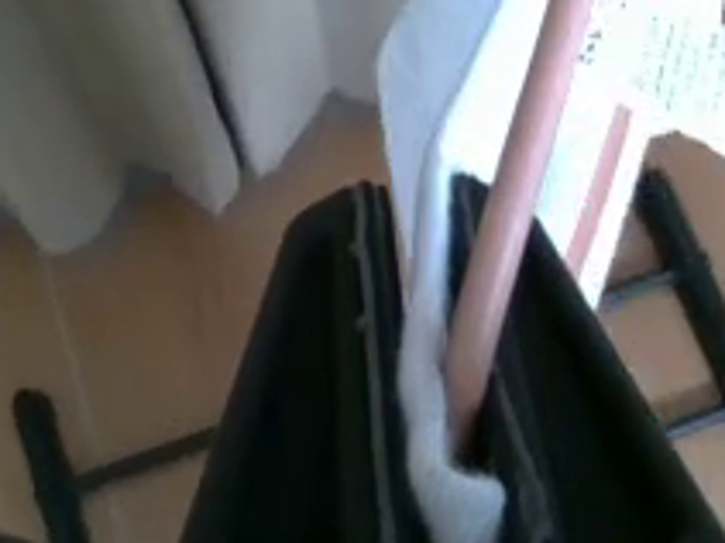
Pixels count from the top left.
What distance is pixel 5,451 from the camera at? Round it.
1.3m
How distant is pixel 661,180 from pixel 170,235? Round it.
0.6m
Find the depth of pixel 228,18. Round it.
1.0m
